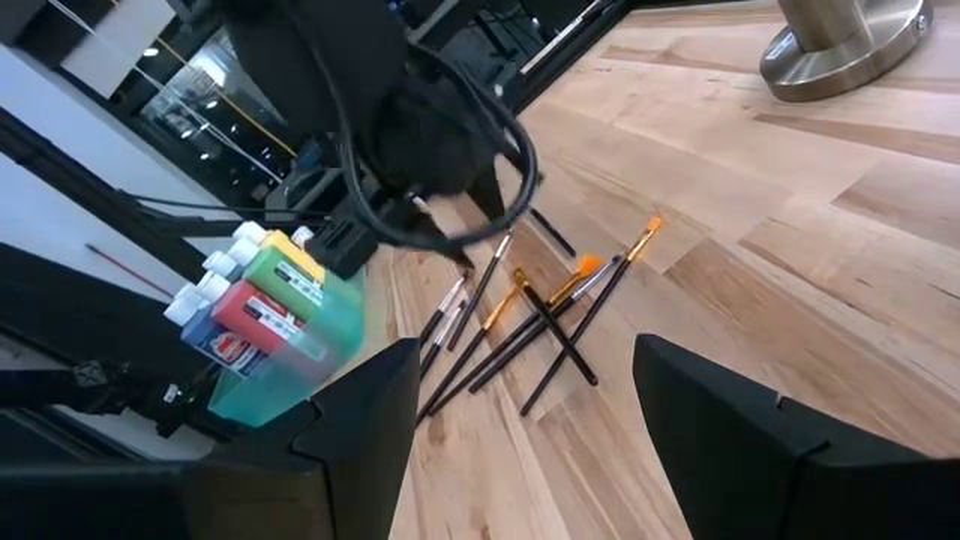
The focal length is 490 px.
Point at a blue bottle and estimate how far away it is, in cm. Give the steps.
Location: (207, 336)
Edges: (174, 302), (251, 372)
Size in the image = sqrt((251 - 174)^2 + (372 - 302)^2) = 104 px
True size ≈ 11.1 cm
Distance from the camera = focal length * true size / size in the image = 490 * 11.1 / 104 = 52.3 cm
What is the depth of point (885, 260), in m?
0.230
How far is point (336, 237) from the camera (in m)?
0.687
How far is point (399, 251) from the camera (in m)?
0.673
